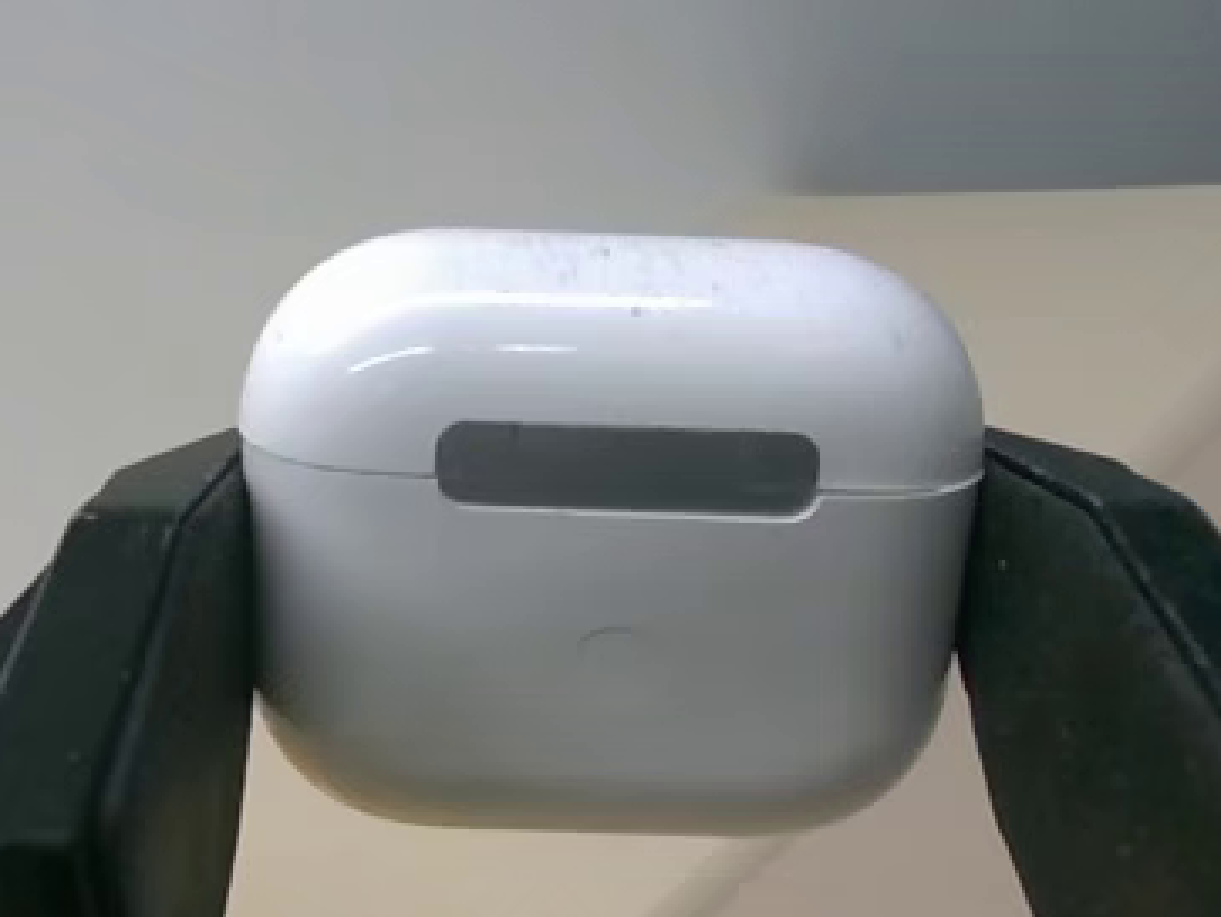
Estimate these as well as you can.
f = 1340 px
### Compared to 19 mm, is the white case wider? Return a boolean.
true

